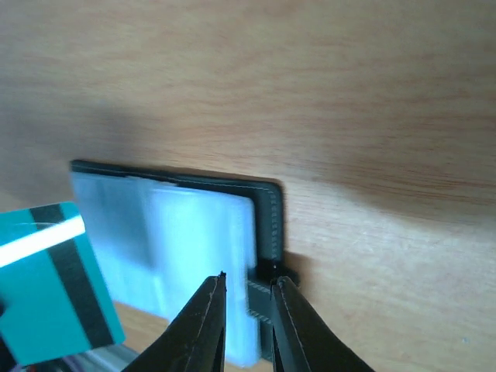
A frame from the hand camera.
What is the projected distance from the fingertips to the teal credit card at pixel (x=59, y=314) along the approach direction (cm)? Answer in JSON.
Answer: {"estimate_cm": 3}
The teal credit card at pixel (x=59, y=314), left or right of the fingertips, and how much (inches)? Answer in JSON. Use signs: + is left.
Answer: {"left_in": 4}
